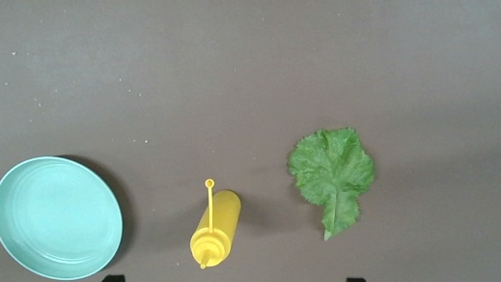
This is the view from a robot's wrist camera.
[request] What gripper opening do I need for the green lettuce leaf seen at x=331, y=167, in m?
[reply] 0.113 m or so.
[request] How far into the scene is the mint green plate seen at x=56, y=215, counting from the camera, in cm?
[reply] About 57.6 cm.
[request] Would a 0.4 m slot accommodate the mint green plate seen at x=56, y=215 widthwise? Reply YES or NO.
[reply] YES
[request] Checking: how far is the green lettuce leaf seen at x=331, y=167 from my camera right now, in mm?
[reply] Somewhere near 543 mm.
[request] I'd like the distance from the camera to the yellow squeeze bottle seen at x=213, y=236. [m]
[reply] Roughly 0.288 m.
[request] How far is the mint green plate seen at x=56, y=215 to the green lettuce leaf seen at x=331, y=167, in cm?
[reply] About 42.9 cm apart.
